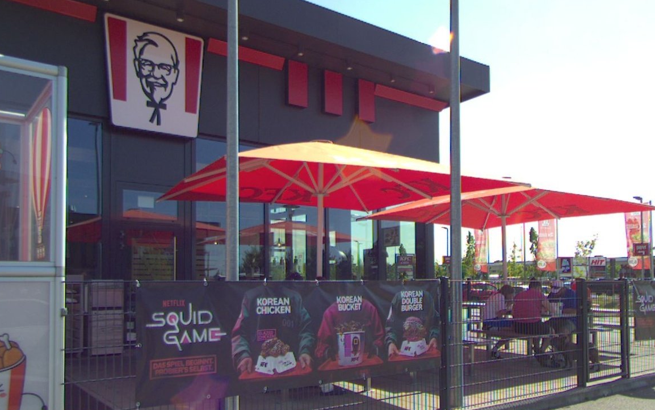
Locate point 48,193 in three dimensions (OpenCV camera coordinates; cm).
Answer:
(-170, -6, 335)

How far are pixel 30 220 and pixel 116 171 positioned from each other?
662 cm

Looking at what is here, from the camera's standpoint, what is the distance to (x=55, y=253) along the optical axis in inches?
132

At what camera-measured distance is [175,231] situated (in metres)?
10.9

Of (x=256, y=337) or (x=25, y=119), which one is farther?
(x=25, y=119)

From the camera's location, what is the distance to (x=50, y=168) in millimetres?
3392

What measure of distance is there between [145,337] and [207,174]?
5215 mm

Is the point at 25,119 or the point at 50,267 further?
the point at 25,119

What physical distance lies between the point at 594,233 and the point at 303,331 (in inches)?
1517

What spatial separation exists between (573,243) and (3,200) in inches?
1564

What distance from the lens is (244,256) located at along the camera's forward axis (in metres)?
63.8

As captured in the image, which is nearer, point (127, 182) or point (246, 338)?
point (246, 338)

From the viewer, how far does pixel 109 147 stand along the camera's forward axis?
10345mm

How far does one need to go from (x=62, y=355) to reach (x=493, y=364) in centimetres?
670

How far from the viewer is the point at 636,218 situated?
99.7 feet

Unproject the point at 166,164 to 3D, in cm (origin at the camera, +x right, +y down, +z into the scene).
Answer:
(-317, -75, 1095)

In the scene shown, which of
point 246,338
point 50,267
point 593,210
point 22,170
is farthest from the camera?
point 593,210

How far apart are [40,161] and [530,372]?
21.1 feet

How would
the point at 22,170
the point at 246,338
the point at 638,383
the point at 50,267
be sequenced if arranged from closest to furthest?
the point at 50,267 → the point at 246,338 → the point at 22,170 → the point at 638,383

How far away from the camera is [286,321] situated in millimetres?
4296

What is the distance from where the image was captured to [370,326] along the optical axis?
15.8 feet

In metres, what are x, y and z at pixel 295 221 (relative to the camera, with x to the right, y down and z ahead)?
(-0.95, 0.48, 16.49)

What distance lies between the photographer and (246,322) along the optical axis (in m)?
4.05
